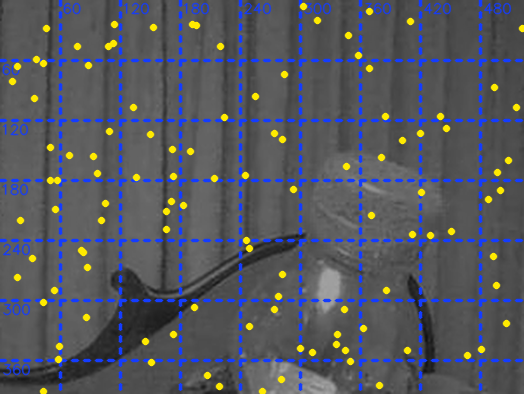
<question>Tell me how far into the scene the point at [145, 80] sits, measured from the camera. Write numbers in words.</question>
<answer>two hundred twenty-eight centimetres</answer>
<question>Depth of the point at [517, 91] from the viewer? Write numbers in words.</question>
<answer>two hundred forty-four centimetres</answer>
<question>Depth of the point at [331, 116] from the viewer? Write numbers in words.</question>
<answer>two hundred thirty-six centimetres</answer>
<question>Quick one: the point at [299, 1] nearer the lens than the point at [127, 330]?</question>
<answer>no</answer>
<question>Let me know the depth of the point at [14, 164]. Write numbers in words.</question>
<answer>two hundred twenty-three centimetres</answer>
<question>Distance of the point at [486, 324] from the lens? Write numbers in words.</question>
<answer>two hundred thirty-eight centimetres</answer>
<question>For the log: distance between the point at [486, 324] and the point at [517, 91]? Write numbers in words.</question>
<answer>eighty-three centimetres</answer>
